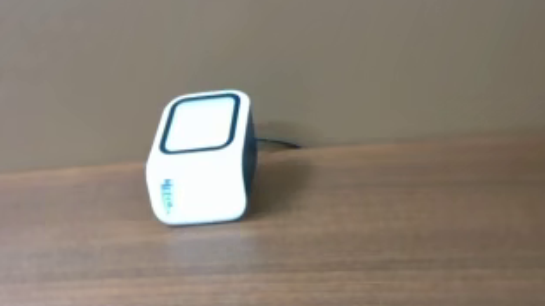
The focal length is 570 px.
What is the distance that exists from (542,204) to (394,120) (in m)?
0.198

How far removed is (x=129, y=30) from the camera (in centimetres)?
62.4

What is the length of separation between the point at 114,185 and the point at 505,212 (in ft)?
1.351

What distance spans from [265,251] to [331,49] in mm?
238

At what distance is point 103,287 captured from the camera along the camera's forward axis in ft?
1.505

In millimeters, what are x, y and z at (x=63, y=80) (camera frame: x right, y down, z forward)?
(-235, -81, 664)

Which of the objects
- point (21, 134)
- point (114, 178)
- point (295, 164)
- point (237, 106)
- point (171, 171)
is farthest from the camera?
point (21, 134)

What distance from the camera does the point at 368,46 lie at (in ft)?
1.914

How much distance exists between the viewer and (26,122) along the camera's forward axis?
27.43 inches

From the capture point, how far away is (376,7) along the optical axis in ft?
1.855

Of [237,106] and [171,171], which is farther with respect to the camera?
[237,106]

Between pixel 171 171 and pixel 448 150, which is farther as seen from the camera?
pixel 448 150

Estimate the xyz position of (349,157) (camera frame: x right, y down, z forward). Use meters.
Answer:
(0.083, 0.005, 0.601)

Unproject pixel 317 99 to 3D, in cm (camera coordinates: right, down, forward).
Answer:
(5.1, -5.8, 61.9)

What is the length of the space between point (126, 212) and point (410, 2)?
35.1 cm

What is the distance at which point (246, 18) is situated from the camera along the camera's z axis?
59.4cm

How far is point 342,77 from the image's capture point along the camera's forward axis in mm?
603

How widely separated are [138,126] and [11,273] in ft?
0.747

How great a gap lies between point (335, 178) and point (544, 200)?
0.647 feet

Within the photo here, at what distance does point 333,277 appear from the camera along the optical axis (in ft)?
1.364

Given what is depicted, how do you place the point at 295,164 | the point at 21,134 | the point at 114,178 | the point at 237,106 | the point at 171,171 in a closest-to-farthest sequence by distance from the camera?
the point at 171,171
the point at 237,106
the point at 295,164
the point at 114,178
the point at 21,134

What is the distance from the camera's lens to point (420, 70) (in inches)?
22.98

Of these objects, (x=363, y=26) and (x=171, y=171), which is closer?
(x=171, y=171)
